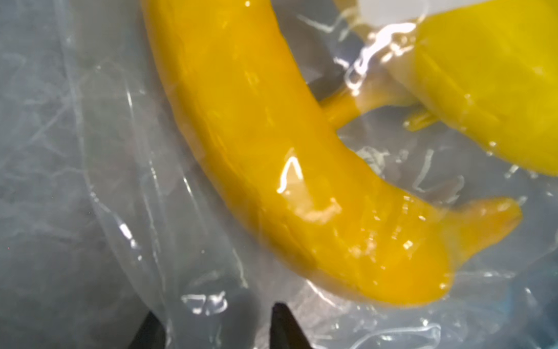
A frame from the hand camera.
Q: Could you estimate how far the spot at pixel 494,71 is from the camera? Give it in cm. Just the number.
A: 8.0
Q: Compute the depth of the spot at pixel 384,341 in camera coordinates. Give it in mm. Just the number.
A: 126
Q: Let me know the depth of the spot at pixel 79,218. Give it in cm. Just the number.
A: 9.2
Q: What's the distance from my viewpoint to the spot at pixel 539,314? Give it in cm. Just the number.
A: 15.1
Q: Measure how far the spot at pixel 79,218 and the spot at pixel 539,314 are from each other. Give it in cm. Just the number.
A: 16.5
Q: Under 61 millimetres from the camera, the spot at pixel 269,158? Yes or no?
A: no
